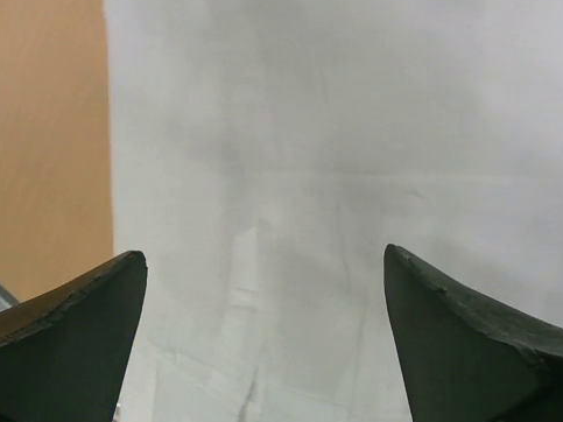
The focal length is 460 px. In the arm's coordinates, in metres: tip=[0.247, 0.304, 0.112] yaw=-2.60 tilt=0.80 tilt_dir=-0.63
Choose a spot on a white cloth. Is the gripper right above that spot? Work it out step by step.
White cloth: at (340, 86)
Going straight down, the gripper lands at: (326, 219)
Gap right in the image ≈ 0.007 m
Gap up in the image ≈ 0.060 m
Image right, in the arm's axes = (cos(yaw), sin(yaw)) = (cos(-2.60), sin(-2.60)) = (-0.857, -0.516)
Image up, in the arm's axes = (-sin(yaw), cos(yaw)) = (0.516, -0.857)
Move = gap right * image right + gap up * image up = 0.007 * (-0.857, -0.516) + 0.060 * (0.516, -0.857) = (0.025, -0.055) m
Goal = tip + move = (0.247, 0.304) + (0.025, -0.055) = (0.272, 0.249) m
Length of the move = sqrt(0.025^2 + (-0.055)^2) = 0.060 m
Lined up (within 0.02 m)? 0.060 >= 0.02, so no
